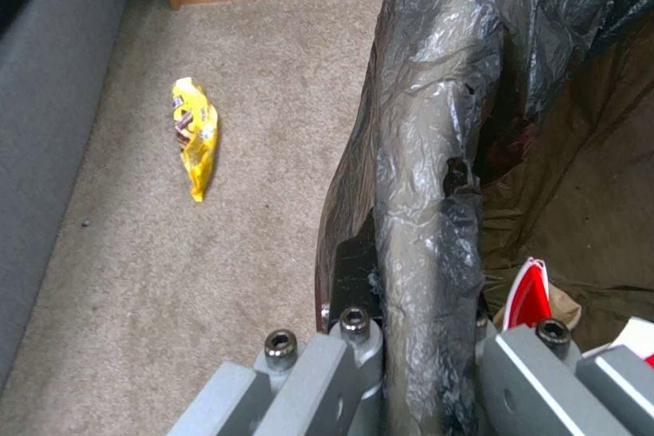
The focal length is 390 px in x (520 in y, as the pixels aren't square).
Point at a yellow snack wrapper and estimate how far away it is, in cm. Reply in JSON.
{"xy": [196, 136], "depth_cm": 63.3}
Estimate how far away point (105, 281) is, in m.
0.55
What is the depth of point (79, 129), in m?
0.66
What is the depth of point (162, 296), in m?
0.54
